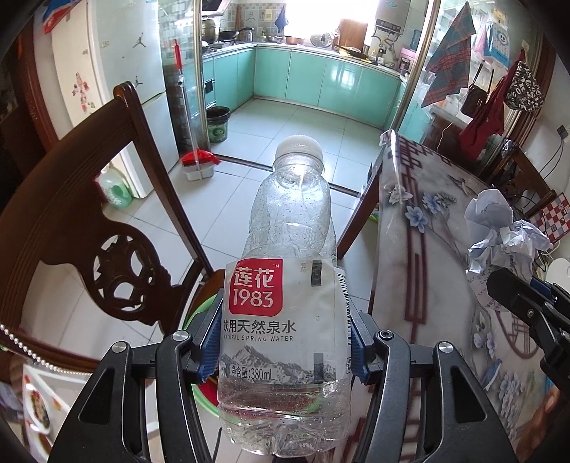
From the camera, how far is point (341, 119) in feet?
7.291

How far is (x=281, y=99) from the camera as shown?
2324 millimetres

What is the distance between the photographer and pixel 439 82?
63.9cm

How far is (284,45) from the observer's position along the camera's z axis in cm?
175.8

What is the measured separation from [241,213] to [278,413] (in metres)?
1.254

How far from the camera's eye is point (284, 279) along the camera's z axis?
8.3 cm

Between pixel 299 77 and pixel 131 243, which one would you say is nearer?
pixel 131 243

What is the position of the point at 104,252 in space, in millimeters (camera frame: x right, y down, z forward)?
(-271, 28, 255)

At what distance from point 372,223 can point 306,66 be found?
190.5cm

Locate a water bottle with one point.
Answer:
[288, 285]

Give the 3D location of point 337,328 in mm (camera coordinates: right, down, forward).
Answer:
(21, 36, 76)

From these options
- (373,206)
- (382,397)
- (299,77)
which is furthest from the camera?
(299,77)

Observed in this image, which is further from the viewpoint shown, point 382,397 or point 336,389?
point 336,389

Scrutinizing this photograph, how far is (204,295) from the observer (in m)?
0.593

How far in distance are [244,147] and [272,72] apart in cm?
125.0

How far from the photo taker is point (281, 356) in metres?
0.069

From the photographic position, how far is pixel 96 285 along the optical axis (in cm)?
23.5

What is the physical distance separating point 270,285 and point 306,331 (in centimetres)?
2.2
